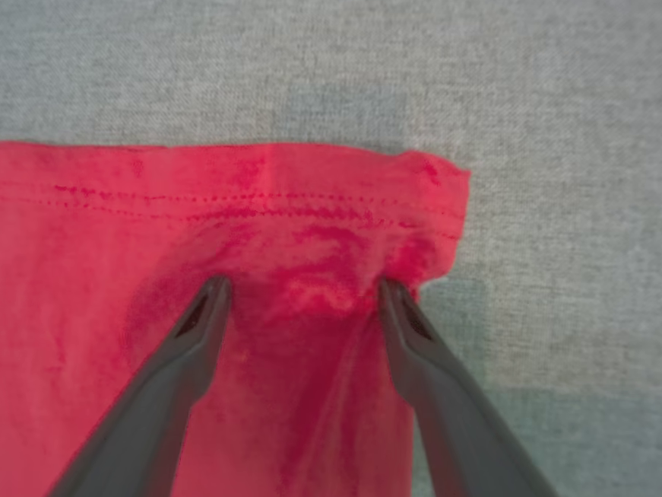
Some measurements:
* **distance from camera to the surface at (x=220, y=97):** 12 centimetres.
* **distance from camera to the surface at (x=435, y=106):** 12 centimetres.
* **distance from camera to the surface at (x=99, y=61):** 12 centimetres.
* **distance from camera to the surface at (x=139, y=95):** 12 centimetres.
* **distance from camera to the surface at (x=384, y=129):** 12 centimetres.
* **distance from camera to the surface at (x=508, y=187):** 12 centimetres.
